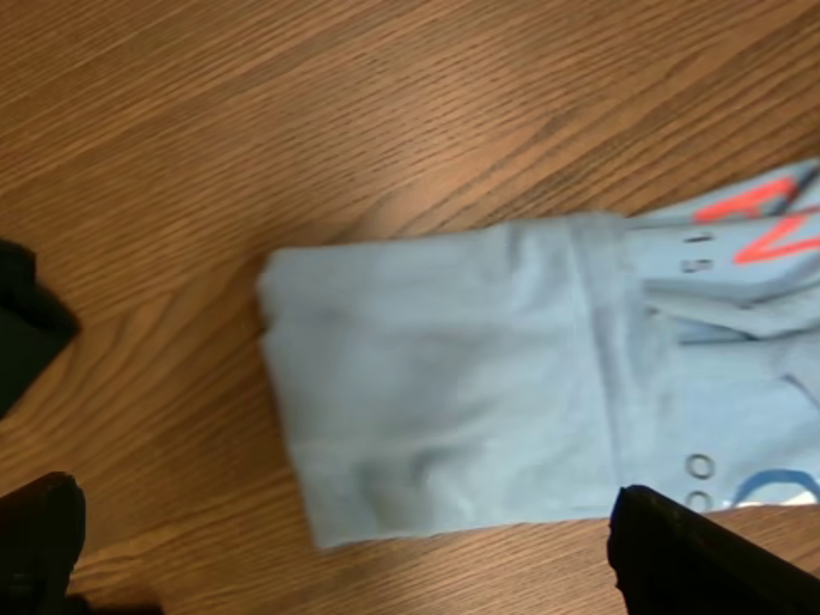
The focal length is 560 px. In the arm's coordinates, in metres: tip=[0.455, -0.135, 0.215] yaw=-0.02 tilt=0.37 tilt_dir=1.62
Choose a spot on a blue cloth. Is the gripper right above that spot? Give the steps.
Blue cloth: at (525, 364)
Spot straight below the gripper: (358, 336)
Offset right in the picture ≈ 0.089 m
Offset up in the picture ≈ -0.013 m
Picture right, in the arm's axes = (cos(yaw), sin(yaw)) = (cos(-0.02), sin(-0.02)) = (1.000, -0.020)
Picture up, in the arm's axes = (-sin(yaw), cos(yaw)) = (0.020, 1.000)
Move = offset right × picture right + offset up × picture up = 0.089 × (1.000, -0.020) + (-0.013) × (0.020, 1.000) = (0.089, -0.015) m
Target = tip + move = (0.455, -0.135) + (0.089, -0.015) = (0.544, -0.150) m
Length of the move = √(0.089² + (-0.015)²) = 0.090 m
Lined up (within 0.02 m)? 0.090 ≥ 0.02, so no
